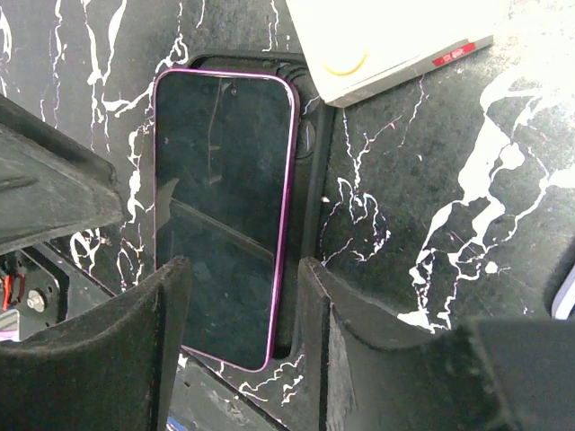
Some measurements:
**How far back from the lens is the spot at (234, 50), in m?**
0.179 metres

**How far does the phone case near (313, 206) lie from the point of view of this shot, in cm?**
17.9 centimetres

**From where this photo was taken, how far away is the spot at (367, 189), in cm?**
17.0 centimetres

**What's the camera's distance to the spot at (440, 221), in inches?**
6.3 inches

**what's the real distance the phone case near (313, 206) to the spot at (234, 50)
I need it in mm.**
81 millimetres

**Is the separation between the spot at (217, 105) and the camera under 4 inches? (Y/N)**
N

